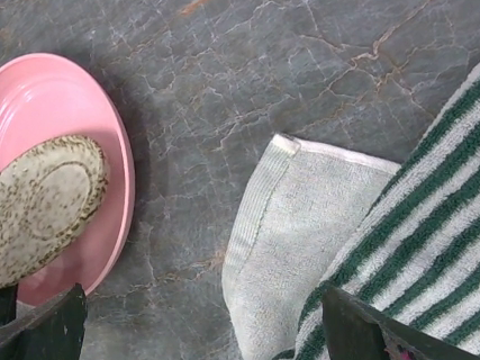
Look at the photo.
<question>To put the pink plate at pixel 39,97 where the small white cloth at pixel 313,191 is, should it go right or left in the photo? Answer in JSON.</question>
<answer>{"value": "right"}</answer>
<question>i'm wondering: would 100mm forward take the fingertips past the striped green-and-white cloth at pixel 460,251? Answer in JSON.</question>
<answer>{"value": true}</answer>
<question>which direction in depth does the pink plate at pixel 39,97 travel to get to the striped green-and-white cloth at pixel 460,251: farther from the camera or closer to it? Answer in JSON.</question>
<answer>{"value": "closer"}</answer>
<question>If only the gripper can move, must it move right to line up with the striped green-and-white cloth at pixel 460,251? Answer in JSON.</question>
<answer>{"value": true}</answer>
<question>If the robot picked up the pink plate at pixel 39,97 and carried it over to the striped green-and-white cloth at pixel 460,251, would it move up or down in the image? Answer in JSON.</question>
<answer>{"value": "down"}</answer>
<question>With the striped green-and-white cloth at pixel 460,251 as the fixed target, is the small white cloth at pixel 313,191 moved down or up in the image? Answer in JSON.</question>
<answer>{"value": "down"}</answer>
